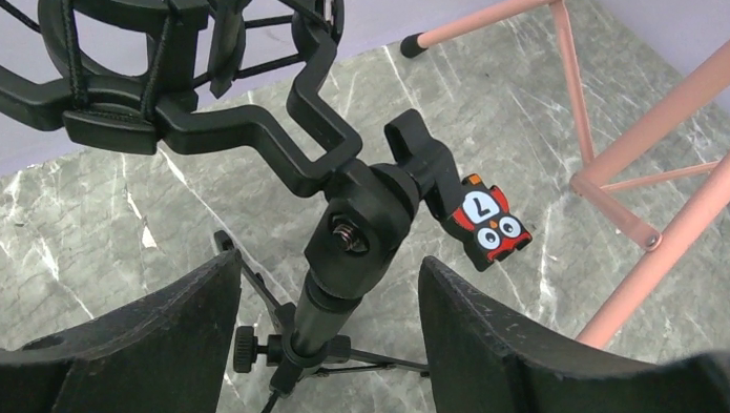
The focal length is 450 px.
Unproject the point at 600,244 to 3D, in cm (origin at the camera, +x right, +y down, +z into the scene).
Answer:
(19.9, 3.2, 39.0)

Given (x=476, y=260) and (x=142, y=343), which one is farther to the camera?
(x=476, y=260)

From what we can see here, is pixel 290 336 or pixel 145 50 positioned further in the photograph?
pixel 145 50

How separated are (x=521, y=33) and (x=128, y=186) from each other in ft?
1.443

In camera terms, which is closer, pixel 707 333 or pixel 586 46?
pixel 707 333

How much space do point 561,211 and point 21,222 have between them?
0.410 meters

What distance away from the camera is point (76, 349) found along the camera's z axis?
0.223 feet

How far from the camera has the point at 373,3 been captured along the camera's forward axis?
404 millimetres

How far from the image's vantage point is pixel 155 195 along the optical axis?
317 mm

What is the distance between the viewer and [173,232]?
307mm

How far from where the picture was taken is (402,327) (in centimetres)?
31.2

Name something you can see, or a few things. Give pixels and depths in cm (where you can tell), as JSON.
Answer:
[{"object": "red tag", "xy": [486, 223], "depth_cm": 35.0}, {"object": "black tripod stand", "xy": [324, 312]}]

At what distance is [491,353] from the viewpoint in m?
0.075

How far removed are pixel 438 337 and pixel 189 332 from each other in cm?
5.9

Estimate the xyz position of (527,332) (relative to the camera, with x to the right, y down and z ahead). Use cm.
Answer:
(3.0, 2.4, 8.6)

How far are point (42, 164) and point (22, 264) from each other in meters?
0.076

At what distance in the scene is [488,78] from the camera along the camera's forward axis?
0.465 m

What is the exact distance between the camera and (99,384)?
63mm
